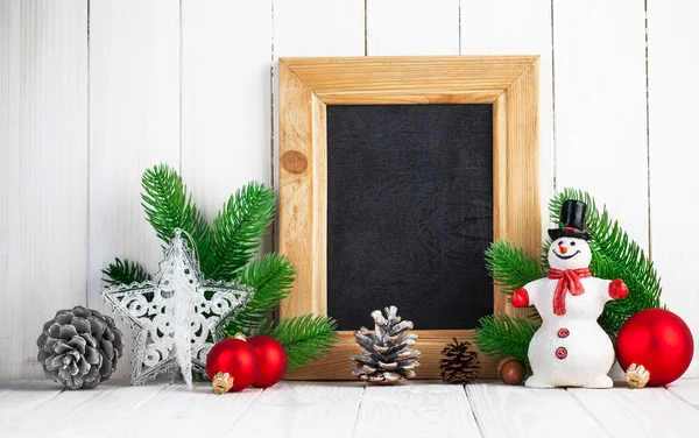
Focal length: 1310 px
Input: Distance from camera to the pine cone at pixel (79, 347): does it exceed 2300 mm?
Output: nope
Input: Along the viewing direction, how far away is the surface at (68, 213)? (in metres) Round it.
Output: 1.17 m
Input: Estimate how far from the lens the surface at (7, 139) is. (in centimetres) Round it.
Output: 117 cm
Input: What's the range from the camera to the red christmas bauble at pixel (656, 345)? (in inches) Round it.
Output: 41 in
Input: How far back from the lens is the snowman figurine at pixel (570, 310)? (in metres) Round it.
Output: 1.04 m
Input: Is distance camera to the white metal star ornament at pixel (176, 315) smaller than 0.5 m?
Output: nope
